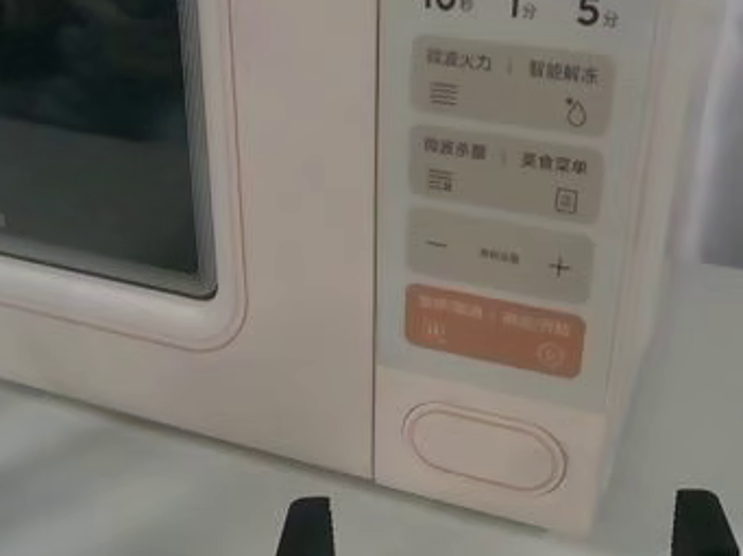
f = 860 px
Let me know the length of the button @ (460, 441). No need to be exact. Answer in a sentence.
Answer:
It's about 6 cm long.
